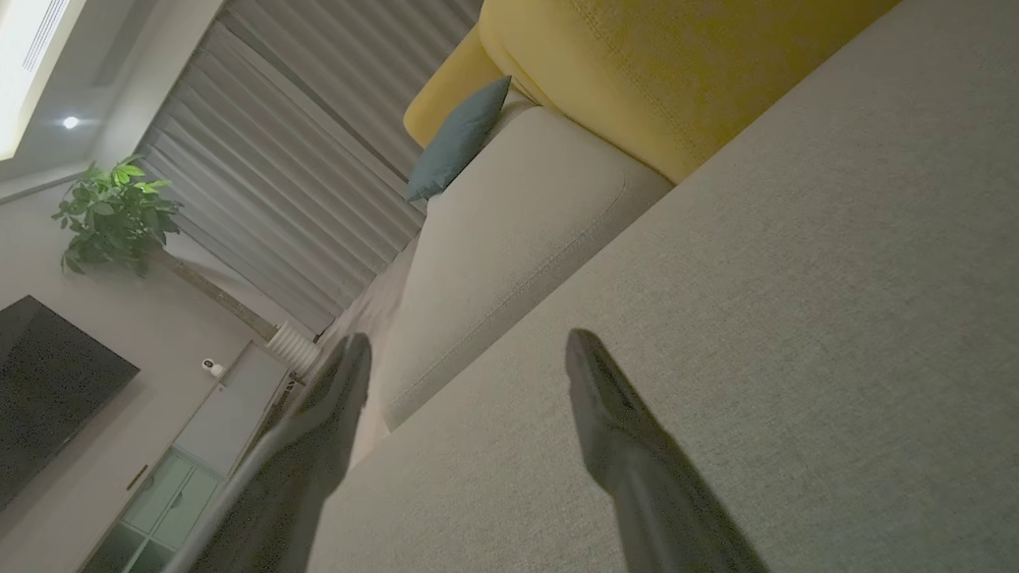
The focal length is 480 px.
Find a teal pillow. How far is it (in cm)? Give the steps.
Pixel: (454, 147)
Endpoints: (419, 198), (500, 80)
Apparent span = √((500 - 419)² + (198 - 80)²) = 143 px
Actual span ≈ 51.4 cm
Distance = focal length × actual span / apparent span = 480 × 51.4 / 143 = 172.5 cm
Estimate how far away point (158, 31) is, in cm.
335.8
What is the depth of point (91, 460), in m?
2.409
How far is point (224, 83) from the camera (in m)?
3.578
